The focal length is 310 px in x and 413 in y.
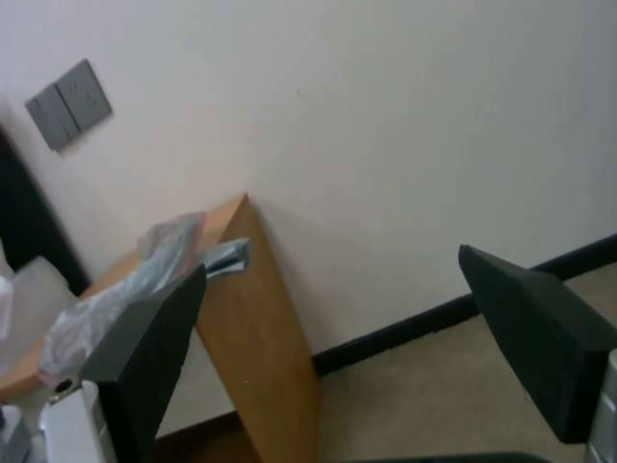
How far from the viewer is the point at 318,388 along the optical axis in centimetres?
84.8

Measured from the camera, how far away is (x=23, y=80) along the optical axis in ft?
2.232

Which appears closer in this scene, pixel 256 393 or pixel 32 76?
pixel 256 393

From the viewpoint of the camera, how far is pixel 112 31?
25.29 inches

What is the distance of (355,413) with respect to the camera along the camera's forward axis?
0.751m

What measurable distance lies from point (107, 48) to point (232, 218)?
0.386m

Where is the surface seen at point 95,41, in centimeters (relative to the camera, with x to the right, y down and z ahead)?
(-45.0, -29.9, 64.9)

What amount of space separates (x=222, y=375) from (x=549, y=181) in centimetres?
73.3

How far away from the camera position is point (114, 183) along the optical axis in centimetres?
74.4

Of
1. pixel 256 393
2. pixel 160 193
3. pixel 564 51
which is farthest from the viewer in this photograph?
pixel 160 193

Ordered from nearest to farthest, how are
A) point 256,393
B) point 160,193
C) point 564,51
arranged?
point 256,393, point 564,51, point 160,193

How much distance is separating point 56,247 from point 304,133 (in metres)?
0.657

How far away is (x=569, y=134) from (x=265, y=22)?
2.137ft

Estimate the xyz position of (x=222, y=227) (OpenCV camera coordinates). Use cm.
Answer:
(-16.6, -0.6, 59.5)

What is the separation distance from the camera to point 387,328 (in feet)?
2.706

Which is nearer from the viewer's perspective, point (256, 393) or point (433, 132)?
point (256, 393)

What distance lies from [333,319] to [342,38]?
1.661 feet

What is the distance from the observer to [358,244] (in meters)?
0.756

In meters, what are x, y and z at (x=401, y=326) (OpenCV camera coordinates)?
(0.238, 0.185, 0.819)

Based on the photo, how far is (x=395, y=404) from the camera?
0.723 m

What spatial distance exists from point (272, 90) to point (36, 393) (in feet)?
1.889

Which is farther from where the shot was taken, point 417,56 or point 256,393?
point 417,56

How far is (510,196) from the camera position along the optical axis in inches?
27.56
